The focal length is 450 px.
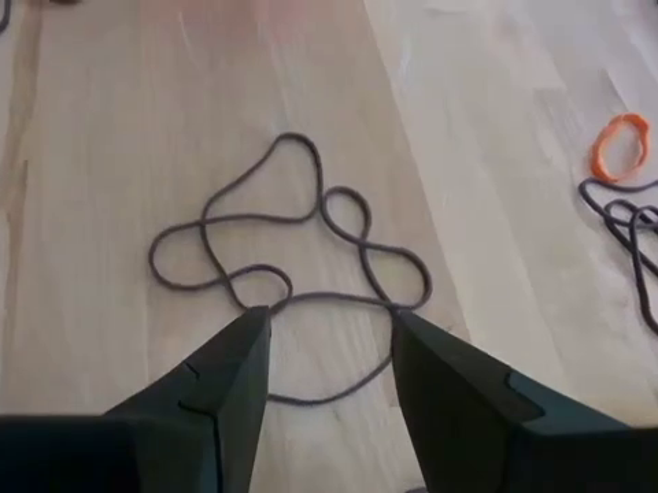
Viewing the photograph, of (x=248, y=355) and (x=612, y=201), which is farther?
(x=612, y=201)

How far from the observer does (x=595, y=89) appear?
0.332m

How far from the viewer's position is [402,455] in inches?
6.96

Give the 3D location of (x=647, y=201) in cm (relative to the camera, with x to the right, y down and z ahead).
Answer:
(19.9, -2.8, 29.3)

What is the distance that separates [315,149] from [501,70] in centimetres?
16.2

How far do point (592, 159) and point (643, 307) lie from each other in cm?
9.8

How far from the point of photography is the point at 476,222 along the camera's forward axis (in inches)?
9.52

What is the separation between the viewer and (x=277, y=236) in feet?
0.658

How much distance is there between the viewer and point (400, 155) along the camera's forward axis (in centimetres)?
24.5

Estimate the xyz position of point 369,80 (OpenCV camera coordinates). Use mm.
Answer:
(23, -98, 264)

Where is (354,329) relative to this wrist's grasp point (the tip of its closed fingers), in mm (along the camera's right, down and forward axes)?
(8, 17, 84)

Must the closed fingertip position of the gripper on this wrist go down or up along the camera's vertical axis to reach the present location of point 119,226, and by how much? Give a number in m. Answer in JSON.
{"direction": "up", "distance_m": 0.027}

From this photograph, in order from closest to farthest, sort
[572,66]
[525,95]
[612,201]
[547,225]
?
[547,225] → [612,201] → [525,95] → [572,66]

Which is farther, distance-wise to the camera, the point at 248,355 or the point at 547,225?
the point at 547,225

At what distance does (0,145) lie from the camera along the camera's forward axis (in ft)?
0.581

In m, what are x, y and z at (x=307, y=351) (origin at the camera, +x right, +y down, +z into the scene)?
(-0.009, 0.043, 0.183)

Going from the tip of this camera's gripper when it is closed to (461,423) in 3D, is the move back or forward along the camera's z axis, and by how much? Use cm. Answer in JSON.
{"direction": "back", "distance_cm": 3.5}

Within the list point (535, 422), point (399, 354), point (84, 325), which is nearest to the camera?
point (535, 422)

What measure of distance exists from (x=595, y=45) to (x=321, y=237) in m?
0.299

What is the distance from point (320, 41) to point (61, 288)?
0.198m

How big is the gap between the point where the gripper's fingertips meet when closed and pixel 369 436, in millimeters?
88

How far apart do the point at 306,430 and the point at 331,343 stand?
3.6cm

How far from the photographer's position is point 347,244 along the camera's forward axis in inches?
8.28

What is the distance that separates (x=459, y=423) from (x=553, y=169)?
24.7 centimetres

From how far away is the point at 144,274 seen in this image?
0.174 m

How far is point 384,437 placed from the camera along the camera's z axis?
17.8 centimetres

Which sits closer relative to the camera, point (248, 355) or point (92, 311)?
point (248, 355)
